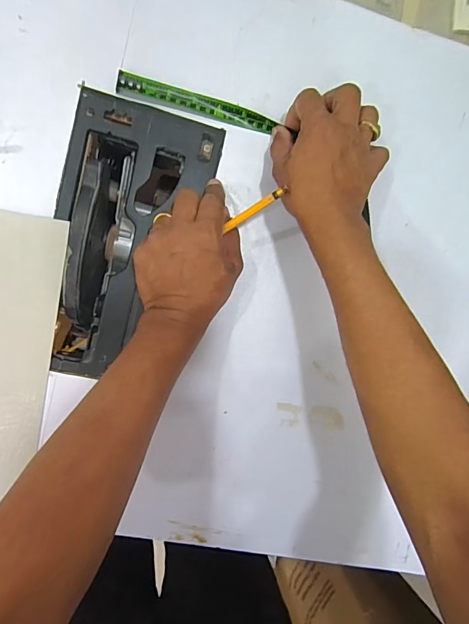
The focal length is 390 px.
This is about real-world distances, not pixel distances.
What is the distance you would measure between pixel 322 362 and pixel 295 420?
7.2 cm

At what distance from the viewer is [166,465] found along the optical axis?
0.420m

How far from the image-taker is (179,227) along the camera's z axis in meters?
0.340

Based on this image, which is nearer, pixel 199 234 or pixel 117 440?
pixel 117 440

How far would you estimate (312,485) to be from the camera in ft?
1.463

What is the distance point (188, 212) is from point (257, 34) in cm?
21.1

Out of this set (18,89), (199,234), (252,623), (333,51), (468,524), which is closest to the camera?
(468,524)

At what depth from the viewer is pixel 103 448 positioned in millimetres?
287

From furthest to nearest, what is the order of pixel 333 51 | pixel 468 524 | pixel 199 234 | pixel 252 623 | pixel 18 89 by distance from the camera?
pixel 252 623, pixel 333 51, pixel 18 89, pixel 199 234, pixel 468 524

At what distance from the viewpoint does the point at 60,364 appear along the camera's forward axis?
39.8 centimetres

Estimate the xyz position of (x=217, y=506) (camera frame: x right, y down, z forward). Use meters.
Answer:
(-0.019, 0.217, 0.432)

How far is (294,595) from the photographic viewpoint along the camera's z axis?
36.93 inches

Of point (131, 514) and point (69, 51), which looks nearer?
point (69, 51)

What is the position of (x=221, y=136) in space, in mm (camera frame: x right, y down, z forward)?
(-13, -181, 401)

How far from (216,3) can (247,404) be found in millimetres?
413

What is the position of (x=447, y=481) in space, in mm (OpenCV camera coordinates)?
(145, 115, 265)

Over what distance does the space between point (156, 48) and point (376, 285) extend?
1.023ft

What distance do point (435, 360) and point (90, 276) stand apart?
330 mm

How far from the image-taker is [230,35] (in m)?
0.395

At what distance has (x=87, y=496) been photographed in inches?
10.65

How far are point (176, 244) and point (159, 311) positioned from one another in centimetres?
6.3

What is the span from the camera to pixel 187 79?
1.279 ft

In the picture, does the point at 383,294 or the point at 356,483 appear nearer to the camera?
the point at 383,294
